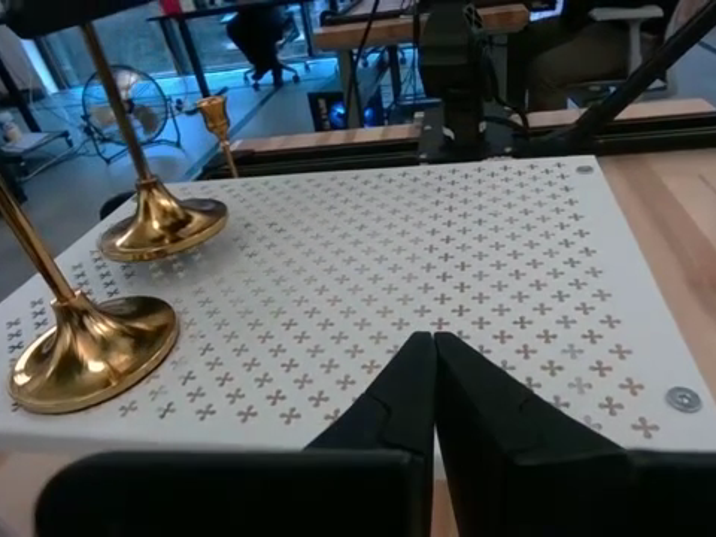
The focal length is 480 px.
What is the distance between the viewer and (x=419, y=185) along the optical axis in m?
0.320

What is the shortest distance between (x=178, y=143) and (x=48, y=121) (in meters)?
1.404

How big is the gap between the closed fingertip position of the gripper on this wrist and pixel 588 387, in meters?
0.084

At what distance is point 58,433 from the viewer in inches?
7.51

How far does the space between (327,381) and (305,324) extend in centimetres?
3.8

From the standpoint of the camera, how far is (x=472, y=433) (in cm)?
7.1

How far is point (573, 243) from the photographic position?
0.235 metres

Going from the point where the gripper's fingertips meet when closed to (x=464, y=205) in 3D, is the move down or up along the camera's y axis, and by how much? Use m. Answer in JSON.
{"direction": "up", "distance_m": 0.058}

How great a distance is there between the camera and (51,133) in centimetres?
391.7

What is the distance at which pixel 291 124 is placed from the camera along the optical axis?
350.3 cm

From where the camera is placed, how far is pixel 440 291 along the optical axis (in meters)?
0.222

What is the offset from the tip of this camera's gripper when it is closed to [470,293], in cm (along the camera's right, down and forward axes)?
(3.4, -0.9, 10.9)

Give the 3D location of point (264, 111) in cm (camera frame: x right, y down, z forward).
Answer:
(-73.6, -125.4, 392.2)

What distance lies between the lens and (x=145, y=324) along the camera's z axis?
225mm

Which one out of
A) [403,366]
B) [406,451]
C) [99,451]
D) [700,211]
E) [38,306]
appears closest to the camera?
[406,451]

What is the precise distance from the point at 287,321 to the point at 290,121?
3.523m

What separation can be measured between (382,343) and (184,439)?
0.269ft

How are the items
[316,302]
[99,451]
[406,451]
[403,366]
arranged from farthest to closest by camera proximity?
[316,302]
[99,451]
[403,366]
[406,451]

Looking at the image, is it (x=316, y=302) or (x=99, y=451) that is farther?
(x=316, y=302)

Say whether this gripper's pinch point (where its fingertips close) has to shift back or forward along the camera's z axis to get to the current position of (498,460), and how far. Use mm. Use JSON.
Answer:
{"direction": "back", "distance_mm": 49}

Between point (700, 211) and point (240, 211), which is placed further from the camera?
point (700, 211)

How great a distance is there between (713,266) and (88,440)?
0.499m

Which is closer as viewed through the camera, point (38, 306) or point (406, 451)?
point (406, 451)

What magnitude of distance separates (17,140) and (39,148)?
14.4 centimetres

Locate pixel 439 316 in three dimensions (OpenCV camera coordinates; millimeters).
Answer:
(36, 21, 208)

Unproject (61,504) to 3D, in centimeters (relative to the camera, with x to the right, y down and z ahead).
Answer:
(-2.2, 1.8, 3.7)

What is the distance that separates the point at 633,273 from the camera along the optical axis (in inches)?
8.15
